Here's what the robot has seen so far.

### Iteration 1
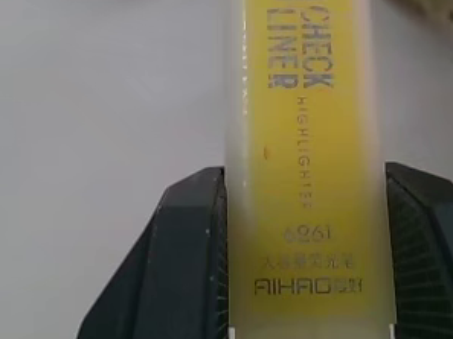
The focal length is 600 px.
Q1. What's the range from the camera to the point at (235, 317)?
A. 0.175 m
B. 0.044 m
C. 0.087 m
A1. C. 0.087 m

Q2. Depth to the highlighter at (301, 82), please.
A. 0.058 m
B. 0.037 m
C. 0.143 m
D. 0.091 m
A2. D. 0.091 m

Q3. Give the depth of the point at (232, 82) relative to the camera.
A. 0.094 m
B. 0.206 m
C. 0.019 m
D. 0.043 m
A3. A. 0.094 m

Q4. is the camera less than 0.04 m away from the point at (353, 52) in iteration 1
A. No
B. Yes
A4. A. No

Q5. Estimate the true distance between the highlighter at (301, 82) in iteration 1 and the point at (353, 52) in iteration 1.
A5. 0.010 m


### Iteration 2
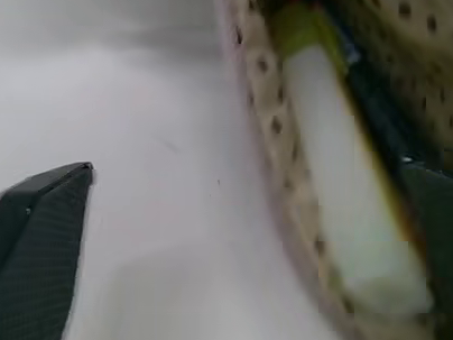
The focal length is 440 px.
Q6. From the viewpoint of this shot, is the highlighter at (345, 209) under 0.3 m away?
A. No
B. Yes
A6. B. Yes

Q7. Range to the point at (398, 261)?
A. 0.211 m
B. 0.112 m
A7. B. 0.112 m

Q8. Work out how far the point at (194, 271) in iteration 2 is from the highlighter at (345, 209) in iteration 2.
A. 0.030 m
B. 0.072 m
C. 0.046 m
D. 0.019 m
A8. C. 0.046 m

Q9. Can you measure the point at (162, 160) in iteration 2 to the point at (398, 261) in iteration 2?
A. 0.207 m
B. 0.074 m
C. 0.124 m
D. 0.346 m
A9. B. 0.074 m

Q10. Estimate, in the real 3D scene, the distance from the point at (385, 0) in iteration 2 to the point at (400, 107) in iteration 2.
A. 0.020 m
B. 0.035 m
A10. B. 0.035 m

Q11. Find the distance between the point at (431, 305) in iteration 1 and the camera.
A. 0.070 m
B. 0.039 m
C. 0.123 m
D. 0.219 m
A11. A. 0.070 m

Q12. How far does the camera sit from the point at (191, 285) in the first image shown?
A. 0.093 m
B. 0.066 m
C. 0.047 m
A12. B. 0.066 m

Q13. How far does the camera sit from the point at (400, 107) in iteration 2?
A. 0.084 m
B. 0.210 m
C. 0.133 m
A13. C. 0.133 m

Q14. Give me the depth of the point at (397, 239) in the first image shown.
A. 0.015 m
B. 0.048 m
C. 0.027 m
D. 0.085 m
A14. D. 0.085 m

